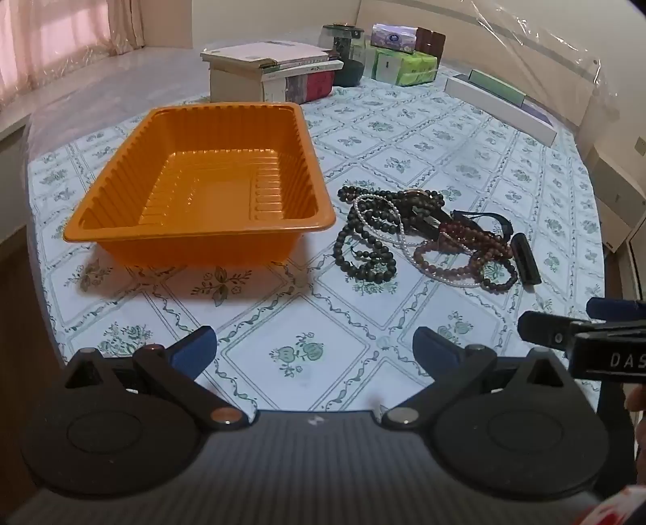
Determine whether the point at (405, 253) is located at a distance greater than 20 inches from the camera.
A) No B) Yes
A
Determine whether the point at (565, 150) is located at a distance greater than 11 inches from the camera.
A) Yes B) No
A
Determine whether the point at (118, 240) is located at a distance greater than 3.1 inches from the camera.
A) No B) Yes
B
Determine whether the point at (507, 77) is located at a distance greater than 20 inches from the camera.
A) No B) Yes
B
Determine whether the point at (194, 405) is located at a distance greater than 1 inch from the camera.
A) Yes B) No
A
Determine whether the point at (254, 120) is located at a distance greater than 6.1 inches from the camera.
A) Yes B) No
A
